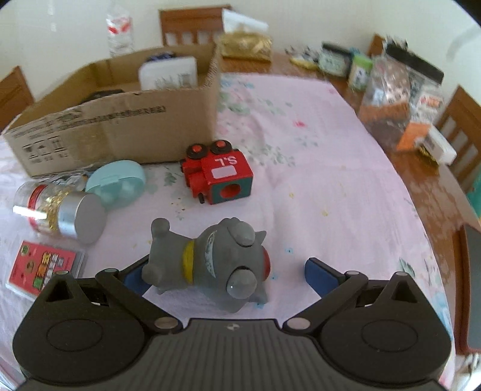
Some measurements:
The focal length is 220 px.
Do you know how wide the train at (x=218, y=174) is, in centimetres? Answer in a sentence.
The train at (x=218, y=174) is approximately 5.1 centimetres in width.
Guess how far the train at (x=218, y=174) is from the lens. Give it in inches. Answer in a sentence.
The train at (x=218, y=174) has a depth from the camera of 6.5 inches.
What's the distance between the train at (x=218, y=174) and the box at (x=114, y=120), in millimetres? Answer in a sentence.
The straight-line distance between the train at (x=218, y=174) and the box at (x=114, y=120) is 101 millimetres.
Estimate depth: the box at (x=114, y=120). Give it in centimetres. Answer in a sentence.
In camera coordinates, the box at (x=114, y=120) has a depth of 16.0 centimetres.
